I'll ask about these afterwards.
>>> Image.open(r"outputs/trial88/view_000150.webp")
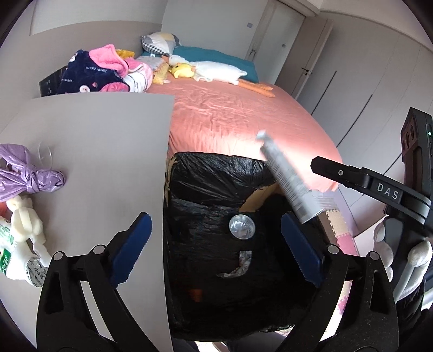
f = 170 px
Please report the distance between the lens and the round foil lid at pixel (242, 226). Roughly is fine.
0.48 meters
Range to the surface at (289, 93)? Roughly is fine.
2.54 meters
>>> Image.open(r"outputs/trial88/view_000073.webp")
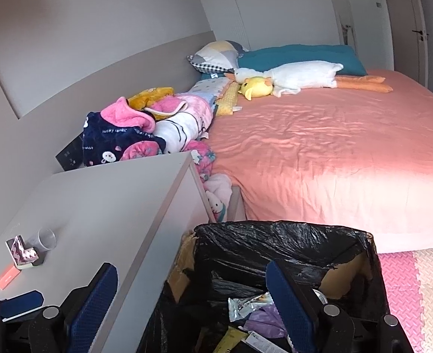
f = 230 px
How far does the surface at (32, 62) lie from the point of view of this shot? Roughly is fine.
0.50 meters
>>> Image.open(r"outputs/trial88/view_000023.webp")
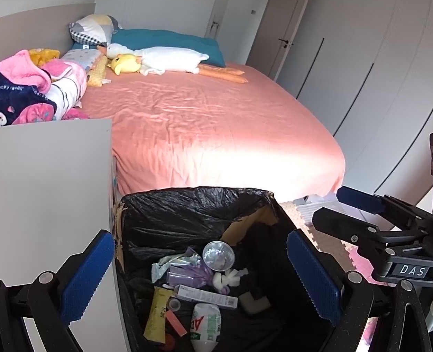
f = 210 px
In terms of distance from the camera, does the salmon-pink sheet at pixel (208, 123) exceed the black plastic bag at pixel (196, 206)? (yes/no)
yes
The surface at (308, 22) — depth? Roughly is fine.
1.99 meters
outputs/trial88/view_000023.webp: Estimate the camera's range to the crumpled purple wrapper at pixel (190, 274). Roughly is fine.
0.46 meters
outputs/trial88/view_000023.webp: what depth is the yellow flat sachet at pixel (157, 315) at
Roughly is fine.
0.36 meters
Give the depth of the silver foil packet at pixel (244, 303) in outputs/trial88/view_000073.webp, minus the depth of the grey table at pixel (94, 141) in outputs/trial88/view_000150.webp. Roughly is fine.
0.21 meters
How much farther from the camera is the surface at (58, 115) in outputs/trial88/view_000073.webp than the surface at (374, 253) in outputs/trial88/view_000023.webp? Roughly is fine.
0.53 meters
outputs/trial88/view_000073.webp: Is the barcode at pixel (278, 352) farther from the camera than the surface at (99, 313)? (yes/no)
yes
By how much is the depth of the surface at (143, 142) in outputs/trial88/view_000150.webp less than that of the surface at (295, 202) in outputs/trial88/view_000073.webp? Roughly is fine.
0.56 meters
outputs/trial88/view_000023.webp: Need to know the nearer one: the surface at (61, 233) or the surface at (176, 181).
the surface at (61, 233)
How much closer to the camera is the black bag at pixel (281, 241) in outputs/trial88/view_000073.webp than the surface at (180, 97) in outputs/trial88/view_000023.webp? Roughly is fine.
0.77 meters
